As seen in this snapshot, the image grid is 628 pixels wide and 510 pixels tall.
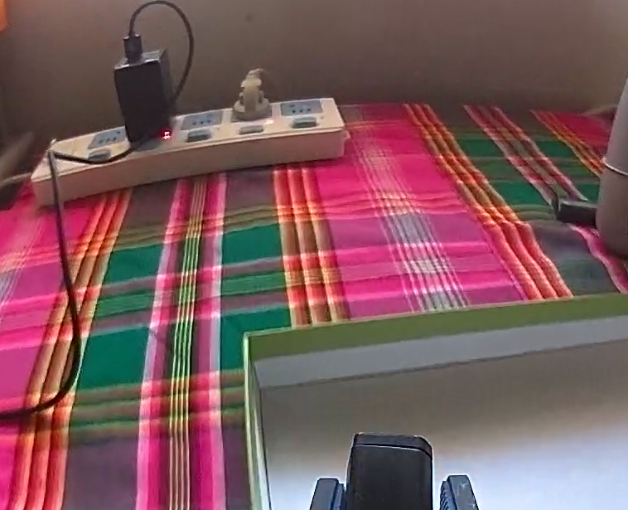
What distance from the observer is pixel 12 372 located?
239 millimetres

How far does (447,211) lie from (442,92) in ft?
0.832

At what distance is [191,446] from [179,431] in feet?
0.035

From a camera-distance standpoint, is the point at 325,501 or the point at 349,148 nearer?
the point at 325,501

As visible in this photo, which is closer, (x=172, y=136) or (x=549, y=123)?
(x=172, y=136)

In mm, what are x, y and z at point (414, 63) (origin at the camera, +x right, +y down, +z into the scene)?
(100, -210, 518)

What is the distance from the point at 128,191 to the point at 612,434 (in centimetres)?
36.3

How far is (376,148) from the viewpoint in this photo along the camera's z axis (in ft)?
1.357

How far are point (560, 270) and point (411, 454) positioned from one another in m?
0.224

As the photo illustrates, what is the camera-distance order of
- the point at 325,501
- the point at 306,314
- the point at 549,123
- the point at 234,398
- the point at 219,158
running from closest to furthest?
the point at 325,501 < the point at 234,398 < the point at 306,314 < the point at 219,158 < the point at 549,123

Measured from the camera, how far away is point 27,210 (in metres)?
0.382

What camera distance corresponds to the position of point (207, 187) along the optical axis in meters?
0.375

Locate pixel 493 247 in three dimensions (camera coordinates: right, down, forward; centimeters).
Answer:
(10.9, -0.7, 30.1)

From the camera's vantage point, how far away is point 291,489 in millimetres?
181

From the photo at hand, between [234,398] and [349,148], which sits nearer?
[234,398]

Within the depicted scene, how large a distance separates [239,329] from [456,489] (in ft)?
0.554

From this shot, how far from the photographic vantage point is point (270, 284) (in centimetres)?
27.9

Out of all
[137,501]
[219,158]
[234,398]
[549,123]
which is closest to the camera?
[137,501]

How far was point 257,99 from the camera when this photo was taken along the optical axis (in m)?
0.406

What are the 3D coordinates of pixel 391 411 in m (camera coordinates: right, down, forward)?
(0.032, 0.066, 0.207)

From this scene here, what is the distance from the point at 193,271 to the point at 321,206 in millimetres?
98

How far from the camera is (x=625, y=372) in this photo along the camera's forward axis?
214 millimetres

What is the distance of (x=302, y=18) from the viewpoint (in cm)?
49.2
